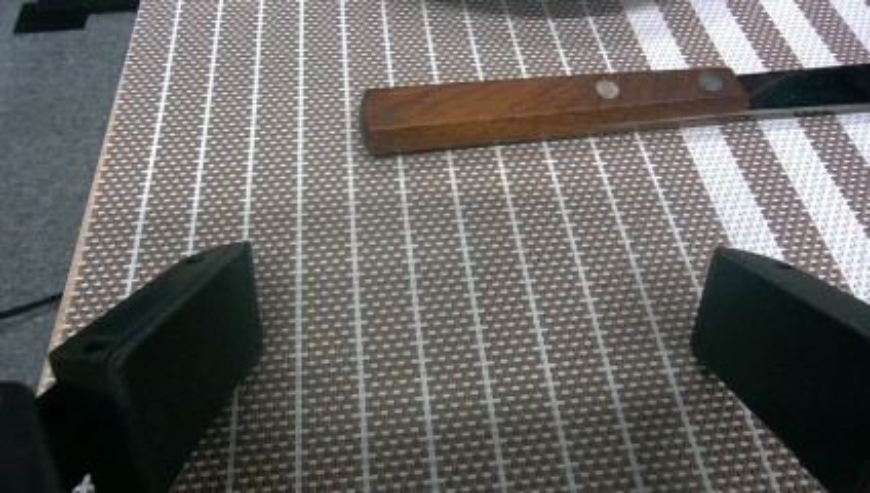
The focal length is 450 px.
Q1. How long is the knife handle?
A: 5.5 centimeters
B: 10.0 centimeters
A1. B

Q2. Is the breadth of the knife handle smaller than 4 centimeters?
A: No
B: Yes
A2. B

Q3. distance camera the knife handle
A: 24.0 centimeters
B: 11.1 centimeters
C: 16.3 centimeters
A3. B

